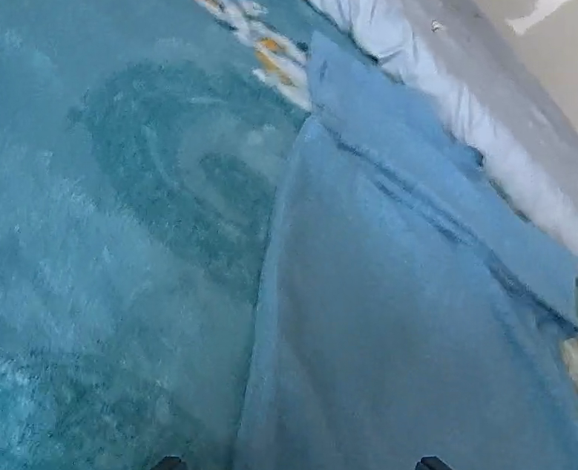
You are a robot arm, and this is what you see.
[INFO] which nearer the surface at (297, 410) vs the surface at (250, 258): The surface at (297, 410)
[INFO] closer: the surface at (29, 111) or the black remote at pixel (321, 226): Can't see any black remote
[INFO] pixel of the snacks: No snacks in view
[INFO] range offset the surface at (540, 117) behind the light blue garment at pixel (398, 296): 598 millimeters
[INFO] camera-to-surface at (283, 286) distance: 248 millimeters
